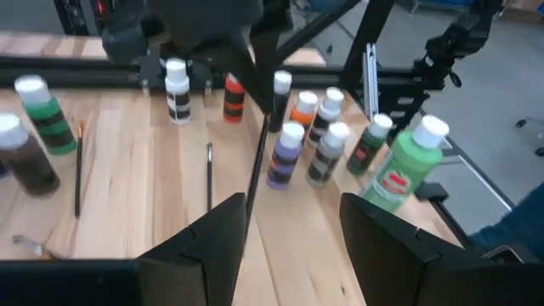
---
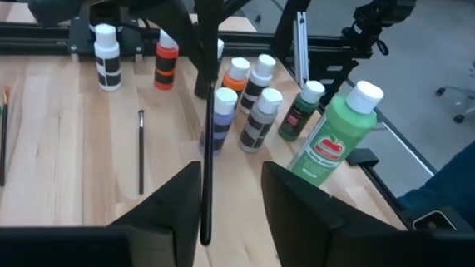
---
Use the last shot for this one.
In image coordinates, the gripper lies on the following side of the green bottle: left.
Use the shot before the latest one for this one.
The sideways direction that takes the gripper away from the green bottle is left.
